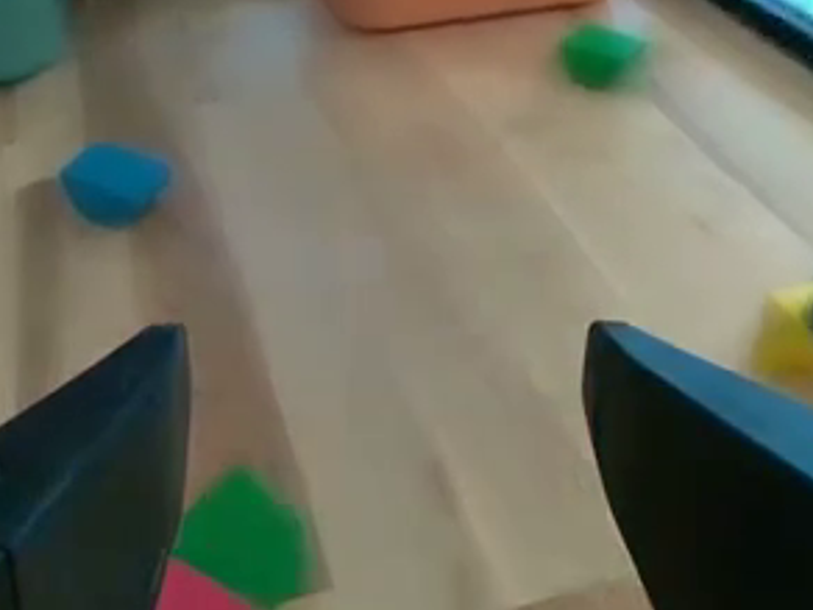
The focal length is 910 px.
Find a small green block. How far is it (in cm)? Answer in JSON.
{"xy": [243, 538], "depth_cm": 24.3}
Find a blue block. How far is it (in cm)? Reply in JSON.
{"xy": [112, 176], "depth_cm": 38.1}
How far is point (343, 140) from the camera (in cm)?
43.5
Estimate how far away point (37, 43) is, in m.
0.486
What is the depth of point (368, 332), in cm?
33.1
